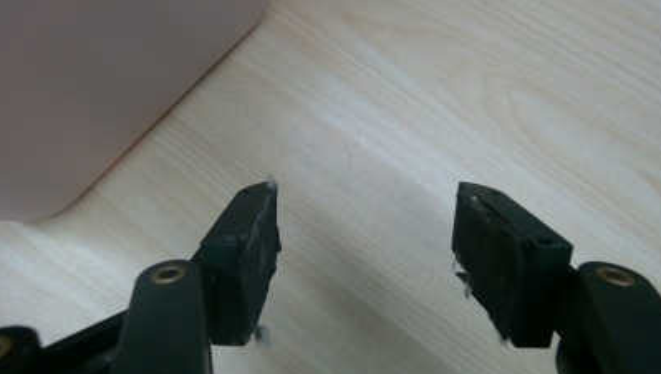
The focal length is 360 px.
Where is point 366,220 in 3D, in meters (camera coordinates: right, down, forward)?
(0.015, 0.013, 0.144)

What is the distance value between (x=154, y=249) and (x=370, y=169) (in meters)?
0.09

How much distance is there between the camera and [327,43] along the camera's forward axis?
0.558ft

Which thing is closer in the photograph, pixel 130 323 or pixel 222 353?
pixel 130 323

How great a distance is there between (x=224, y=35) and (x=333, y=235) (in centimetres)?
9.6

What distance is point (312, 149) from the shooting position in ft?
0.50

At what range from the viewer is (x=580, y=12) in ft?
0.62

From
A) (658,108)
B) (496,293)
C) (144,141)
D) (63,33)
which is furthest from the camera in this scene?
(658,108)

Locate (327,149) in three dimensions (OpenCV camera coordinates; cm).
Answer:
(-0.1, -1.6, 15.2)

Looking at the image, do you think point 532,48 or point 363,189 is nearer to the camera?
point 363,189

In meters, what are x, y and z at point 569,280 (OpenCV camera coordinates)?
(0.045, 0.018, 0.067)

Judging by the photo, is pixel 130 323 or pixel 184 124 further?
pixel 184 124

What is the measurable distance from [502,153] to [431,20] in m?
0.08

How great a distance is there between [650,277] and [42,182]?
9.03 inches

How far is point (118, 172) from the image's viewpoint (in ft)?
0.47

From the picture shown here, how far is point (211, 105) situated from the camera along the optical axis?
155mm

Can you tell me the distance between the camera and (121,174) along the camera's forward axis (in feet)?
0.47

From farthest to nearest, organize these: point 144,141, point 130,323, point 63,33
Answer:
point 144,141, point 63,33, point 130,323

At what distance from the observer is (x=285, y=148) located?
15.1 centimetres

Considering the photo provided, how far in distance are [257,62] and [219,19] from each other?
0.03m

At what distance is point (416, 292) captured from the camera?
0.447 ft

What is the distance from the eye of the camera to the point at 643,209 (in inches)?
6.09

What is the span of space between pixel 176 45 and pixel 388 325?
12.9 centimetres
